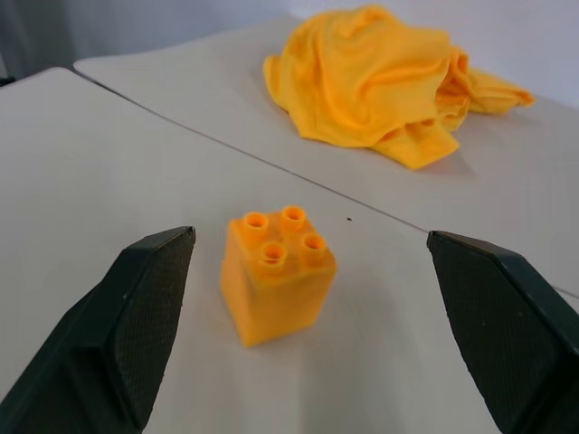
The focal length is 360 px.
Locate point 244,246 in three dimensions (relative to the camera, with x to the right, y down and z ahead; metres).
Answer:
(-0.016, 0.010, 0.132)

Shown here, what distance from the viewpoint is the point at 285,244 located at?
13.6 cm

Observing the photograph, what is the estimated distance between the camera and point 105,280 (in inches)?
2.64

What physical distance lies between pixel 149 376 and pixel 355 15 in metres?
0.367

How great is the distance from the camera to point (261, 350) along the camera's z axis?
0.140 metres

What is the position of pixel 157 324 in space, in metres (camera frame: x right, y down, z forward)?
(-0.028, 0.022, 0.075)

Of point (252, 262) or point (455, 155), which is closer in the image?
point (252, 262)

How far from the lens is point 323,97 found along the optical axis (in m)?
0.304

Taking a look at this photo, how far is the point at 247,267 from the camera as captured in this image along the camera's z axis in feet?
0.418

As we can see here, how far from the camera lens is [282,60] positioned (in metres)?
0.358

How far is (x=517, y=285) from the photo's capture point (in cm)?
6.7

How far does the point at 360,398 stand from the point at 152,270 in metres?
0.098

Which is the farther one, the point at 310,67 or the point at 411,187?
the point at 310,67

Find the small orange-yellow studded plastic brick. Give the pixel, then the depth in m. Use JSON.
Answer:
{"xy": [276, 274], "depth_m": 0.125}

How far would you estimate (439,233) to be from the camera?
0.327 ft

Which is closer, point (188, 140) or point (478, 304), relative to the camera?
point (478, 304)

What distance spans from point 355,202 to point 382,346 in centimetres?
9.9

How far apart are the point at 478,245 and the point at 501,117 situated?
0.352 metres
